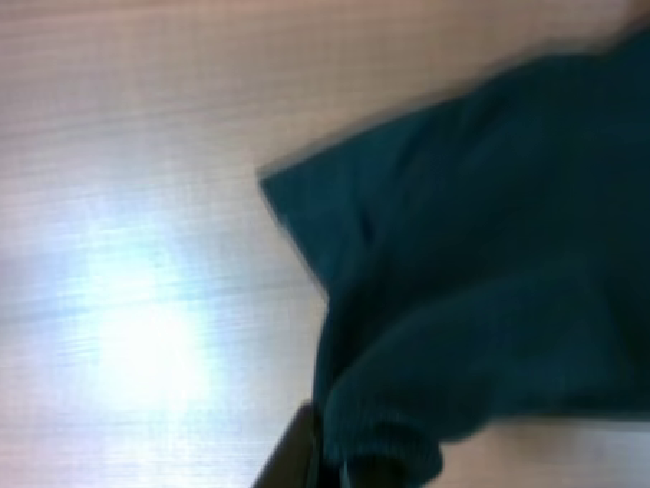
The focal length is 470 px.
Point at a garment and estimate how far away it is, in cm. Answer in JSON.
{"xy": [541, 230], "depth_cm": 31.8}
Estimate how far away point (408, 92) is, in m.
0.342
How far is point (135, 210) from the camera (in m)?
0.344
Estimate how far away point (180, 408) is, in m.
0.326
